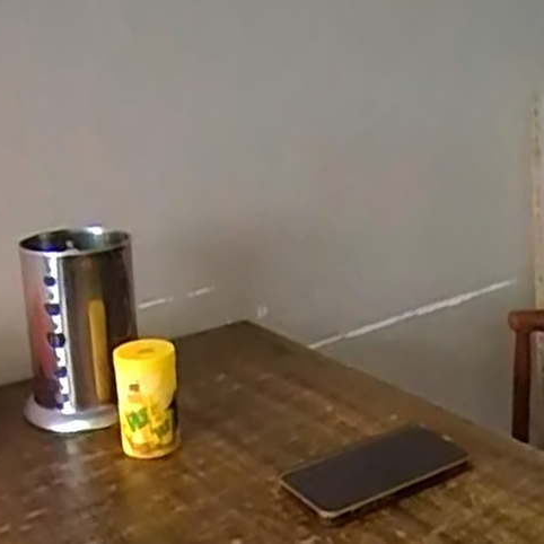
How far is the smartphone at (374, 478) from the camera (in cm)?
66.6
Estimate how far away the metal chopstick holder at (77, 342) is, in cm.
71.9
